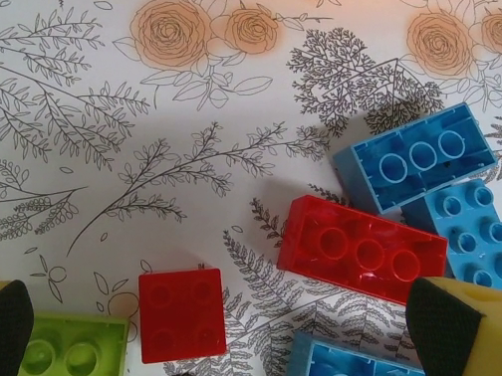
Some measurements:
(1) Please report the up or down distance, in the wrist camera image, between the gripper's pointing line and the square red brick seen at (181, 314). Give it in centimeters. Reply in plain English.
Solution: To bring the jaws onto the square red brick seen at (181, 314) vertically in the wrist view, the gripper should travel 4.3 cm down.
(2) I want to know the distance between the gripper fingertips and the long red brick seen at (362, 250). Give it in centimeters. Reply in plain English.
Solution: The separation between the fingertips and the long red brick seen at (362, 250) measures 9.1 cm.
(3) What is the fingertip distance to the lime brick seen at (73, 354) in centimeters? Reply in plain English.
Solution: The lime brick seen at (73, 354) lies roughly 8.5 cm from the fingertips.
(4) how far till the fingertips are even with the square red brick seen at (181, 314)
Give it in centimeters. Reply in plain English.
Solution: Along where the gripper points, the separation between its tips and the square red brick seen at (181, 314) is 3.4 cm.
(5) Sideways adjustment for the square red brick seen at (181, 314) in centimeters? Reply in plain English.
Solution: The side offset from the fingertips to the square red brick seen at (181, 314) works out to 1.3 cm to the left.
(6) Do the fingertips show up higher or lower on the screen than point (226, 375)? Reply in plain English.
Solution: In the picture, the fingertips appear higher than point (226, 375).
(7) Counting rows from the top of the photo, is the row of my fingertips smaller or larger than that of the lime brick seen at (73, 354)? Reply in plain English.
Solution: The row number is smaller for the fingertips.
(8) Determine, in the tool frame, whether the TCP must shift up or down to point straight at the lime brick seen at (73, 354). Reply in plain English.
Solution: To aim directly at the lime brick seen at (73, 354), the end effector must shift, in its own frame, down.
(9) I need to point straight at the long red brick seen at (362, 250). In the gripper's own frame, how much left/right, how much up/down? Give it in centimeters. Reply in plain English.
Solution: The alignment correction needed for the long red brick seen at (362, 250) in the gripper's own frame is 6.1 cm to the right and 3.4 cm down.
